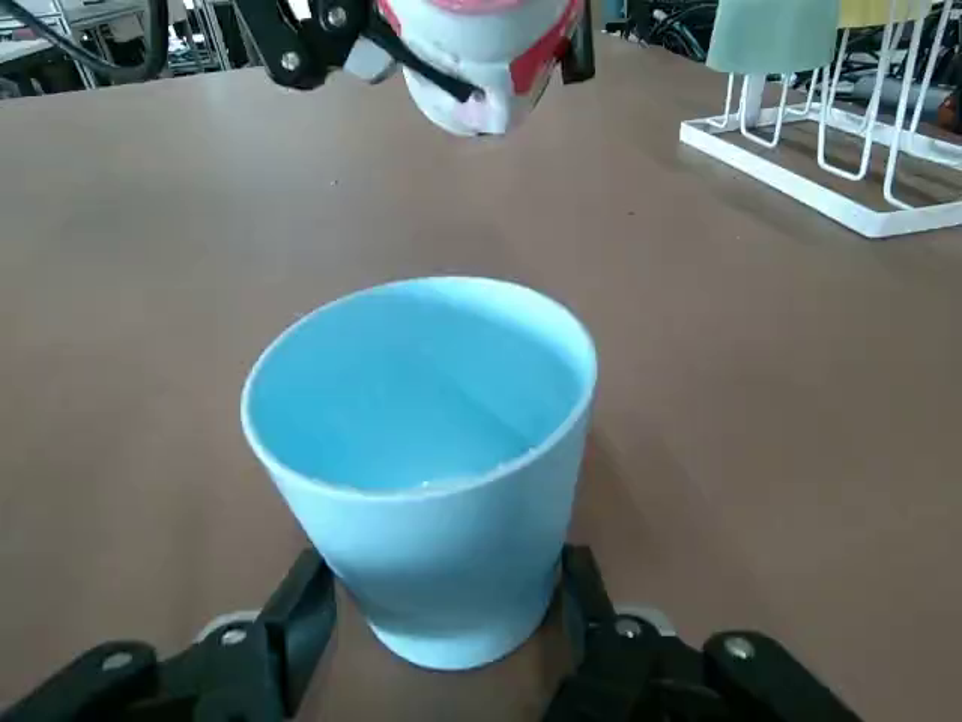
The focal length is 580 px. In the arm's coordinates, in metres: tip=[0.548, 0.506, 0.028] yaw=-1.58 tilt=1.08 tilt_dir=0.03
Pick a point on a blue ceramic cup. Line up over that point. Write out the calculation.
Blue ceramic cup: at (415, 414)
Where the gripper would land: (459, 616)
Offset right in the picture ≈ -0.009 m
Offset up in the picture ≈ 0.036 m
Picture right, in the arm's axes = (cos(yaw), sin(yaw)) = (cos(-1.58), sin(-1.58)) = (-0.009, -1.000)
Picture up, in the arm's axes = (-sin(yaw), cos(yaw)) = (1.000, -0.009)
Move = offset right · picture right + offset up · picture up = -0.009 · (-0.009, -1.000) + 0.036 · (1.000, -0.009) = (0.036, 0.009) m
New position = tip + move = (0.548, 0.506) + (0.036, 0.009) = (0.584, 0.515) m
Distance to move = √(0.036² + 0.009²) = 0.037 m
Lined up already (within 0.02 m)? 0.037 ≥ 0.02, so no
